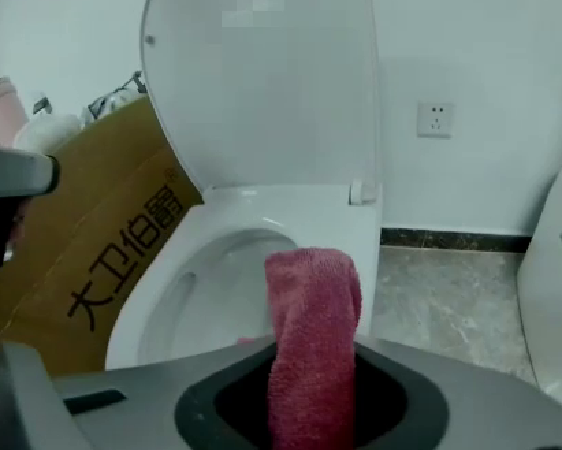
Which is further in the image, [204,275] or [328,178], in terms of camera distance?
[204,275]

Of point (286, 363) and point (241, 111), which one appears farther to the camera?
point (241, 111)

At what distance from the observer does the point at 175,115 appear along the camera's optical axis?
32.8 centimetres

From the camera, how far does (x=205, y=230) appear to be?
1.187 ft

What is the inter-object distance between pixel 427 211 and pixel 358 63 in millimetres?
539

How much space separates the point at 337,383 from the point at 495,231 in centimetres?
79.4

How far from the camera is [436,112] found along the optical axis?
35.9 centimetres

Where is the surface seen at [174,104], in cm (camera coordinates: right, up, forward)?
(-18.6, 20.3, 31.4)

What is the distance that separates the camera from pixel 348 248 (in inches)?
9.52

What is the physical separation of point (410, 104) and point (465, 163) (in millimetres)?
217

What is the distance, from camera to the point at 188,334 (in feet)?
1.119

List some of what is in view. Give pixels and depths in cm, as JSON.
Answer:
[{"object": "lid", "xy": [261, 55], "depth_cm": 21.9}, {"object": "red cloth", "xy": [313, 339], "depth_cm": 6.9}, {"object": "toilet seat", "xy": [322, 208], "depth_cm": 29.4}]

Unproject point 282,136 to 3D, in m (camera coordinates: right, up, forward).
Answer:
(0.000, 0.127, 0.286)

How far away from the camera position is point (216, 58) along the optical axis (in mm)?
240

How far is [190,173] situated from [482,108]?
65.3cm

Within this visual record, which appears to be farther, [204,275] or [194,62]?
[204,275]

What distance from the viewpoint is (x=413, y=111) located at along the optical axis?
1.261ft

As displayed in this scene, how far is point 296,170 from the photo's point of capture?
317 millimetres
